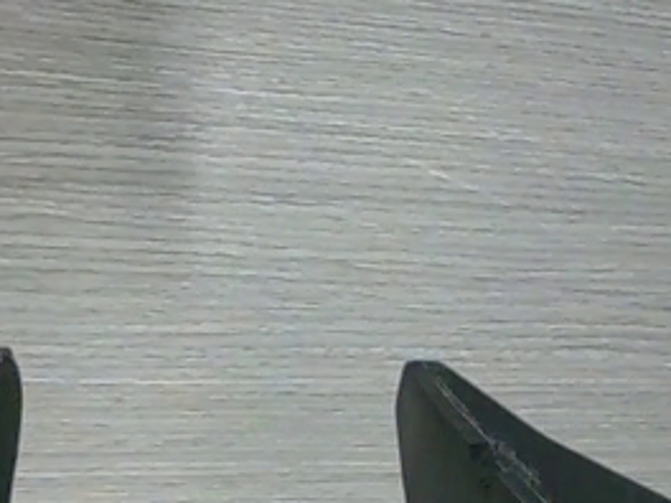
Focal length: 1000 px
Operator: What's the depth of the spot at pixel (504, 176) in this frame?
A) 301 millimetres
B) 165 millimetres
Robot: A)
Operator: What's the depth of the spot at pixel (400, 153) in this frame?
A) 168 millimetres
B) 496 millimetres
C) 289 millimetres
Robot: C)
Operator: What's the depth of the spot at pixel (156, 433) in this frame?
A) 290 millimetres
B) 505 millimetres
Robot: A)
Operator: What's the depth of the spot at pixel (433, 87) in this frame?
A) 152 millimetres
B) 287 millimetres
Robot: B)
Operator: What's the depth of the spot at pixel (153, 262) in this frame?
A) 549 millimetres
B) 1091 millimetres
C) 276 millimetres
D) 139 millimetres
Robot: C)
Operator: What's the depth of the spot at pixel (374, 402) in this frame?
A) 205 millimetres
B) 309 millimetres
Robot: B)
